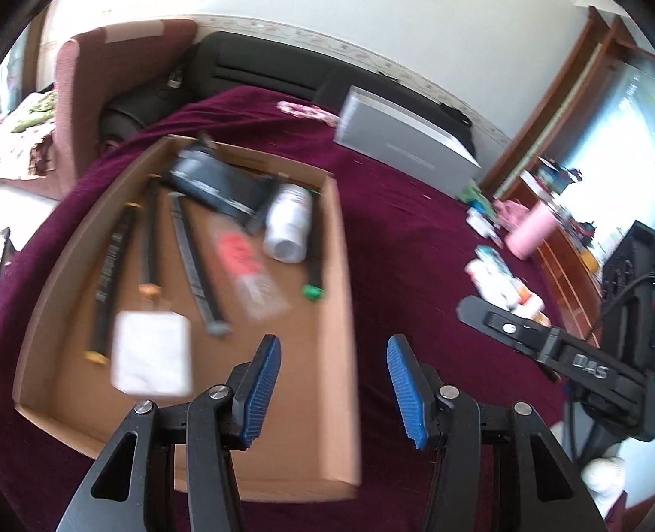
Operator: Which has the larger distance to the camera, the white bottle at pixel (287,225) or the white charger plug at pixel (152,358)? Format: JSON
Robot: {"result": "white bottle"}
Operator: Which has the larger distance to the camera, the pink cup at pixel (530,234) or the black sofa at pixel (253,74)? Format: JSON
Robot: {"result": "black sofa"}
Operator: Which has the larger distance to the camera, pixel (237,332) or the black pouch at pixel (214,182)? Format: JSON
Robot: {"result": "black pouch at pixel (214,182)"}
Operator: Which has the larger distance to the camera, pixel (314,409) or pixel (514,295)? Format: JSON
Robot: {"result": "pixel (514,295)"}
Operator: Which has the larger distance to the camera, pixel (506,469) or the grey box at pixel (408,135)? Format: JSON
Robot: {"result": "grey box at pixel (408,135)"}
